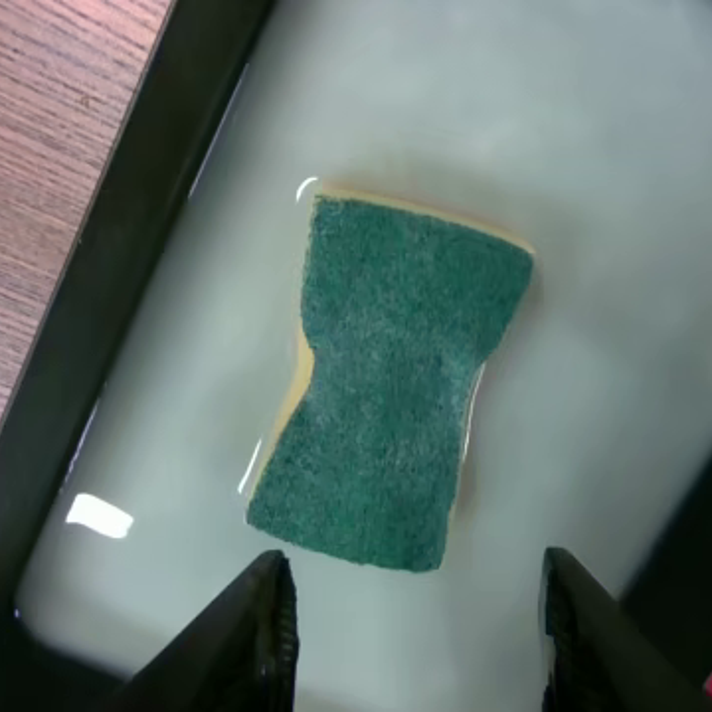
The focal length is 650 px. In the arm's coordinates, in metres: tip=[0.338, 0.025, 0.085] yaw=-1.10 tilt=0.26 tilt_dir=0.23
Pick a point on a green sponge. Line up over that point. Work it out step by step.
Green sponge: pixel (386, 386)
Spot straight below the gripper: (397, 438)
Gap right in the picture ≈ -0.002 m
Gap up in the picture ≈ 0.013 m
Picture right, in the arm's axes = (cos(yaw), sin(yaw)) = (cos(-1.10), sin(-1.10)) = (0.454, -0.891)
Picture up, in the arm's axes = (-sin(yaw), cos(yaw)) = (0.891, 0.454)
Move = gap right * picture right + gap up * picture up = -0.002 * (0.454, -0.891) + 0.013 * (0.891, 0.454) = (0.011, 0.008) m
New position = tip + move = (0.338, 0.025) + (0.011, 0.008) = (0.349, 0.033) m
Length of the move = sqrt(0.011^2 + 0.008^2) = 0.014 m
Already lined up (within 0.02 m)? 0.014 < 0.02, so yes
